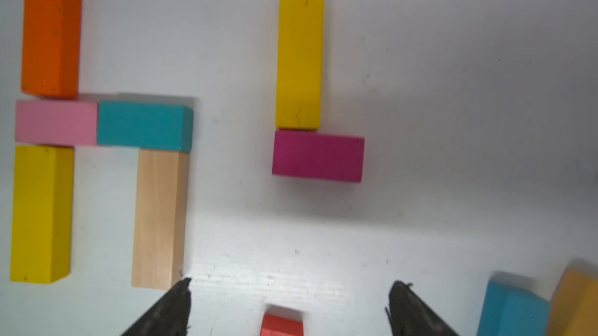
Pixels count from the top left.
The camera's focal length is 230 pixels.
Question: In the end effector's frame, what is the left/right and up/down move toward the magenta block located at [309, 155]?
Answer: right: 0.5 inches, up: 1.0 inches

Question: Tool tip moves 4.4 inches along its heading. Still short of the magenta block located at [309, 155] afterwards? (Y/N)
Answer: N

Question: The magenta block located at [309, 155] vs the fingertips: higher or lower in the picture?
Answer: higher

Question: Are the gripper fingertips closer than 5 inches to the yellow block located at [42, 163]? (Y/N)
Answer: N

